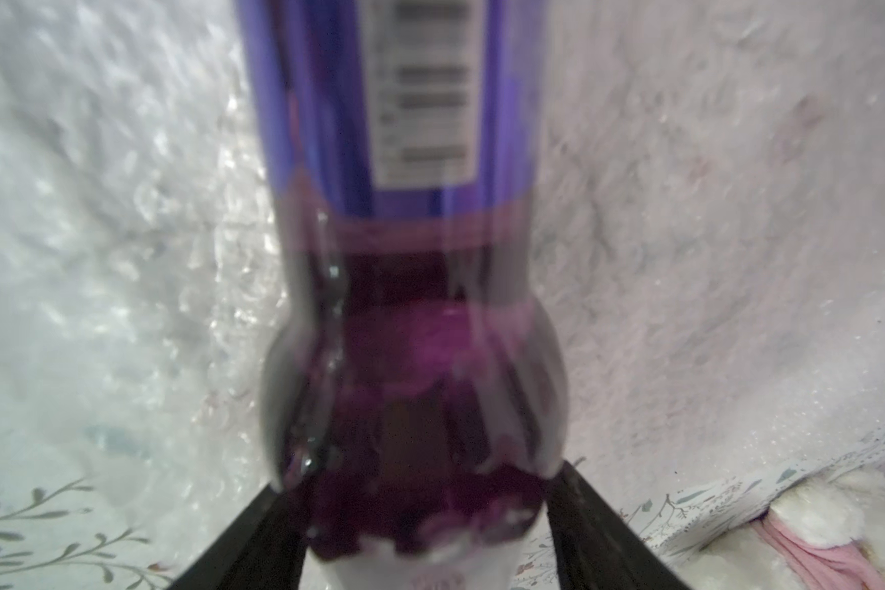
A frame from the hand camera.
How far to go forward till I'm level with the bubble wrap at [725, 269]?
4.5cm
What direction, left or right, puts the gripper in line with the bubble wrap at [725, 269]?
right
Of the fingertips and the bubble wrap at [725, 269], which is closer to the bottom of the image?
the fingertips
